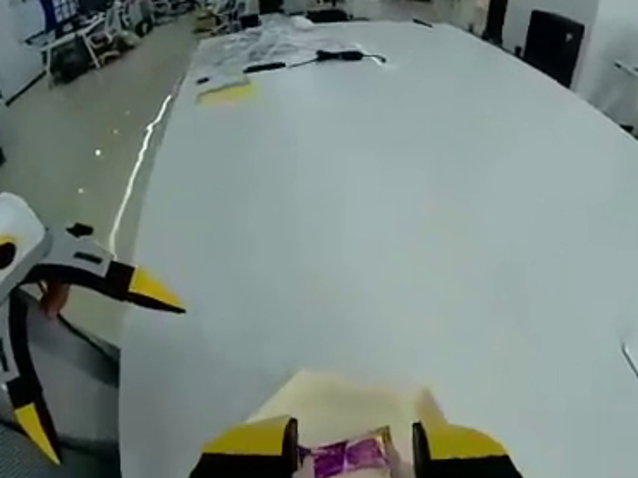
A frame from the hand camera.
<question>How much farther off is pixel (262,28) than pixel (327,157)? Answer in meters.</question>
<answer>0.581</answer>
<question>Measure the straight-line distance from pixel (525,373) to pixel (79,143). Answer in meters.</question>
<answer>3.578</answer>
<question>Compare pixel (176,62) with pixel (525,373): which one is closer to the camera?</question>
<answer>pixel (525,373)</answer>
<question>Depth check: is pixel (79,143) in front of pixel (205,420) from the camera's point of view? Yes or no?</question>
<answer>no</answer>
<question>From the camera, how far is pixel (227,23)? Answer in meters.</question>
<answer>4.533</answer>
<question>Pixel (205,420) from pixel (327,157), distance? Answer in meters.</question>
<answer>0.444</answer>
